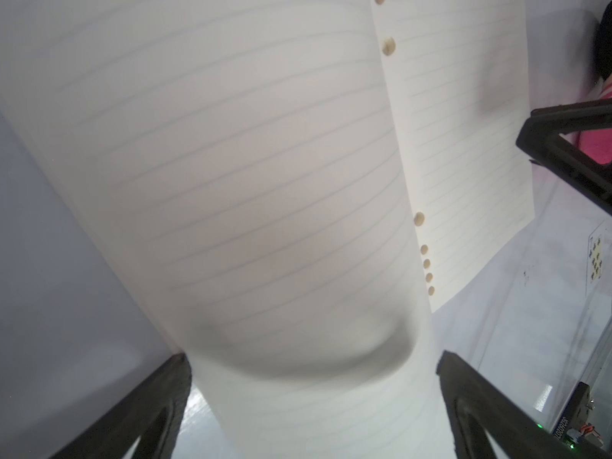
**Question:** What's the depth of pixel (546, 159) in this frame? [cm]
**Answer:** 12

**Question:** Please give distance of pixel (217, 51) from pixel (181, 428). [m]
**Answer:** 0.12

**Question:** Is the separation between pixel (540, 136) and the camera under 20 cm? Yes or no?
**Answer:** Yes.

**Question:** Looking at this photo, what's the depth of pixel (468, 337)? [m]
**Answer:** 0.20

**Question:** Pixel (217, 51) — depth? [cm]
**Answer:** 6

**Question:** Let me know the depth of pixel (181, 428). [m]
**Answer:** 0.10

